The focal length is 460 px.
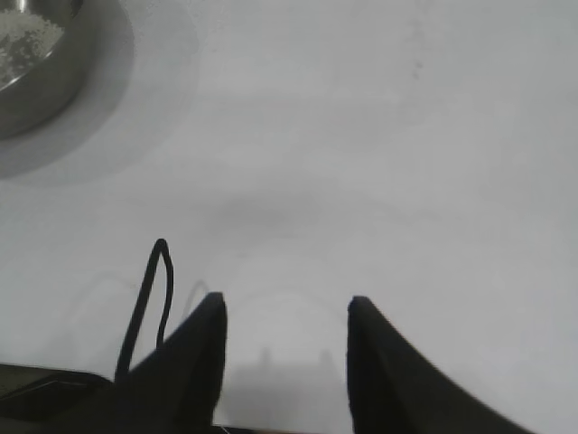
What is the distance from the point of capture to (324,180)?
29.5 centimetres

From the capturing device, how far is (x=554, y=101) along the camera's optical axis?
31.9 centimetres

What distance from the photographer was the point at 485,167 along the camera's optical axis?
0.30 meters

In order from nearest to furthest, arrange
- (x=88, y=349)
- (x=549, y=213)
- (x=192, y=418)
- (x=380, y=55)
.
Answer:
(x=192, y=418)
(x=88, y=349)
(x=549, y=213)
(x=380, y=55)

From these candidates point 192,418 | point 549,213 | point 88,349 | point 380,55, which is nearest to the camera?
point 192,418

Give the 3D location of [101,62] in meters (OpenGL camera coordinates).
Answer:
(-0.133, 0.101, -0.326)

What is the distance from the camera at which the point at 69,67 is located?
0.925 ft

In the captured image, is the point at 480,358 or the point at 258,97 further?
the point at 258,97

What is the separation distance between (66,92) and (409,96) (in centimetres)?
22.5

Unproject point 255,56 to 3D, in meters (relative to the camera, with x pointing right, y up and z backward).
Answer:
(-0.026, 0.107, -0.330)

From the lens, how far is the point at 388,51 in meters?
0.33

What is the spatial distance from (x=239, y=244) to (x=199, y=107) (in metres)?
0.10

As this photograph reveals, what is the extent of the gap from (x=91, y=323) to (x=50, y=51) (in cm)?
15.2

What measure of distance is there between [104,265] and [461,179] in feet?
0.74

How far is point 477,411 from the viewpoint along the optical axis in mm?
74

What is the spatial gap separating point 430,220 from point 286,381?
12.8 centimetres

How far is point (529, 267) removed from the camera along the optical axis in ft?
0.90

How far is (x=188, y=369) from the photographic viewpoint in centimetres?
8.2

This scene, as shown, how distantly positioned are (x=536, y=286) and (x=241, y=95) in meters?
0.22

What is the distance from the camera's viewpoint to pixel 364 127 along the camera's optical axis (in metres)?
0.31

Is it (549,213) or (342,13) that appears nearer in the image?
(549,213)

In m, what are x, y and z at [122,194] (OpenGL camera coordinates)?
(-0.105, 0.008, -0.289)

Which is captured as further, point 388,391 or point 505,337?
point 505,337
